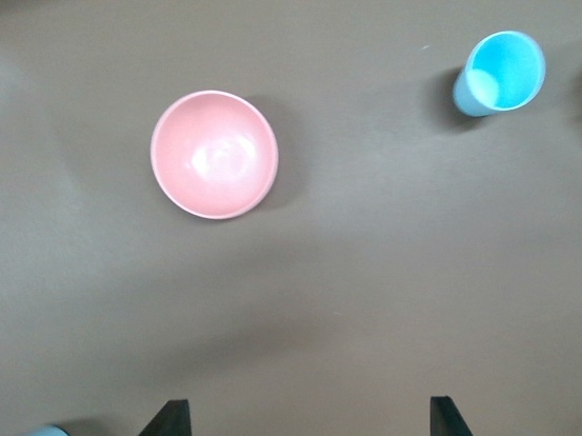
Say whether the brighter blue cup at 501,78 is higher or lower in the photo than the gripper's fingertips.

Higher.

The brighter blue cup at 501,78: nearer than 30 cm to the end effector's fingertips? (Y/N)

N.

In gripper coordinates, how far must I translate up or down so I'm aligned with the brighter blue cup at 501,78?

22.6 cm up.

